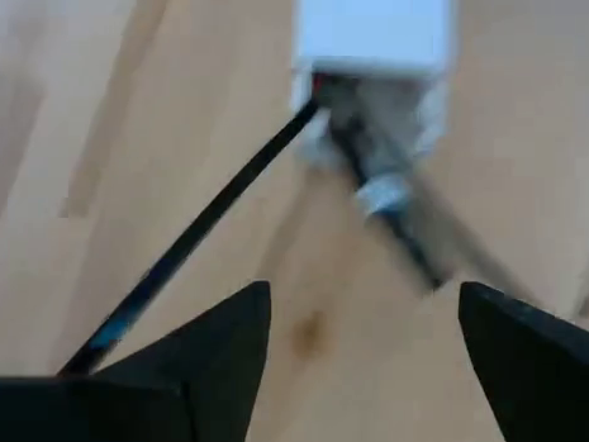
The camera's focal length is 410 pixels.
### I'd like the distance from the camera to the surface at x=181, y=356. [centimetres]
The z-distance from the camera to the surface at x=181, y=356 is 6.5 centimetres.

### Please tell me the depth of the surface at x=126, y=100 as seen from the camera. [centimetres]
The camera is separated from the surface at x=126, y=100 by 20.8 centimetres.

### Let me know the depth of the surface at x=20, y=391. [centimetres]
Looking through the camera, the surface at x=20, y=391 is about 3.6 centimetres away.

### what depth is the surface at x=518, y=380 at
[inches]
From the viewpoint of this photo, the surface at x=518, y=380 is 2.6 inches away.

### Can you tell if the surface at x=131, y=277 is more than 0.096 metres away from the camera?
yes

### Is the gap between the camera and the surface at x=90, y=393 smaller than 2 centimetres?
no

